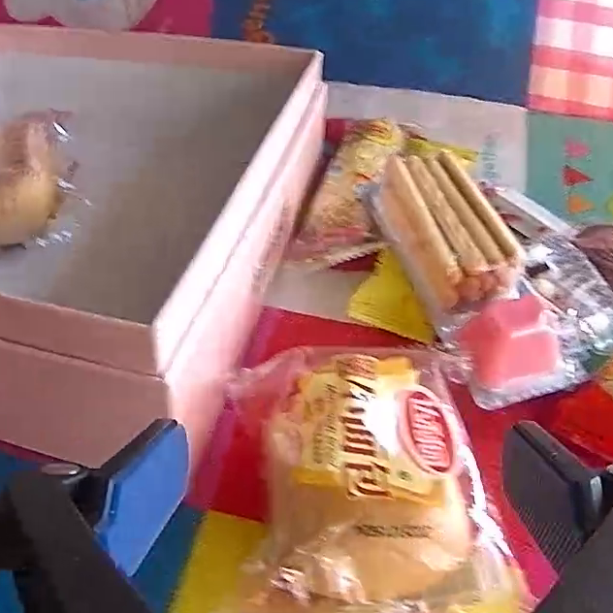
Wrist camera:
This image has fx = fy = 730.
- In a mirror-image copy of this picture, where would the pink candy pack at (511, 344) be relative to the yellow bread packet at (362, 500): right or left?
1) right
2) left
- 2
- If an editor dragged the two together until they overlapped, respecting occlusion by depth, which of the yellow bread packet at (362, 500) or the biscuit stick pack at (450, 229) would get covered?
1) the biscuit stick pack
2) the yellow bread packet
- 1
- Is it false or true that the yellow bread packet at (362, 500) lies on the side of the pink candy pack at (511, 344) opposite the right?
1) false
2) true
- 2
